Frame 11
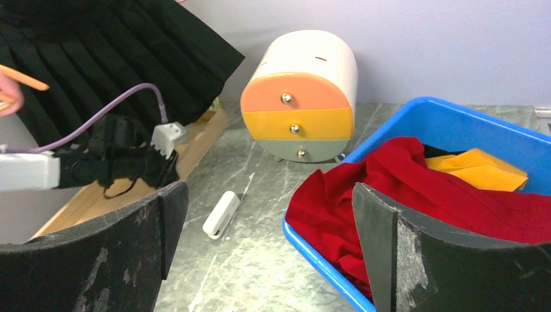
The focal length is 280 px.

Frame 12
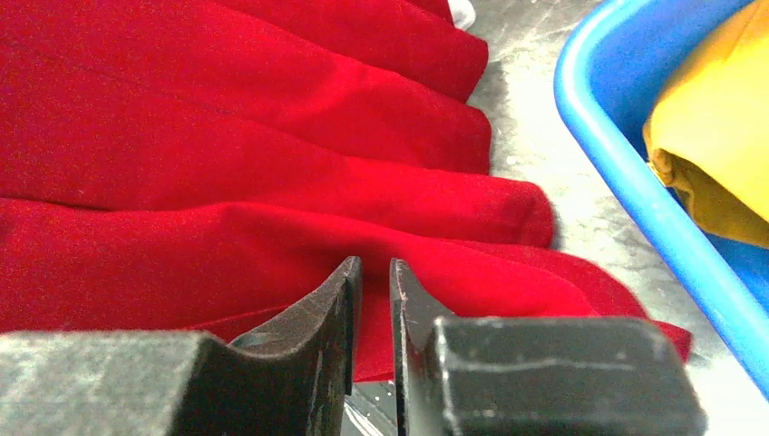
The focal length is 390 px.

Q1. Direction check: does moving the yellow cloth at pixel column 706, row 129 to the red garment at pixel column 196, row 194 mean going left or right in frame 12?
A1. Left.

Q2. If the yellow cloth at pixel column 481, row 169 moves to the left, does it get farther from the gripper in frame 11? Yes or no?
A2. No.

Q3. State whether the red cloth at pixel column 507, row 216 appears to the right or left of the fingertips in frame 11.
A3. Right.

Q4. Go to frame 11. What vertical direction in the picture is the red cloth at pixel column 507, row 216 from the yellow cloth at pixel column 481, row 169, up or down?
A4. Down.

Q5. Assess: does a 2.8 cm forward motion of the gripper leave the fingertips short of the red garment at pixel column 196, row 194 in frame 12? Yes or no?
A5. Yes.

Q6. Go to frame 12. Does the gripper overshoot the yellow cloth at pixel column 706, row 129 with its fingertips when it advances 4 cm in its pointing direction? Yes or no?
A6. No.

